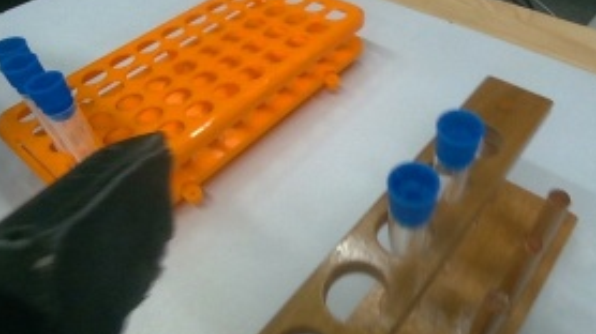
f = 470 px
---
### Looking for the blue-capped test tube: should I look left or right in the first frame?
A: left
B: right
B

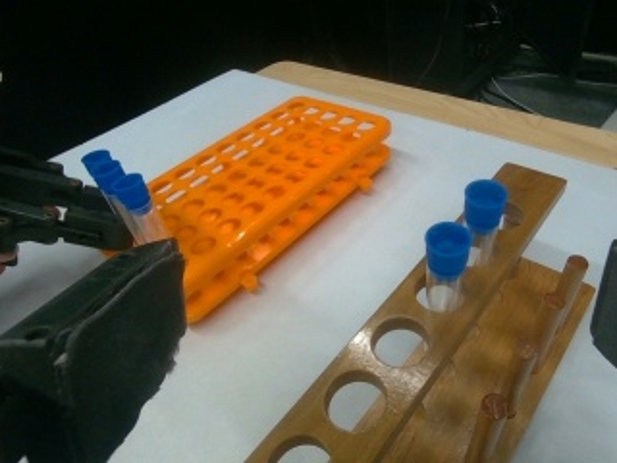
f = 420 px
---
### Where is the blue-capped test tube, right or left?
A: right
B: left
A

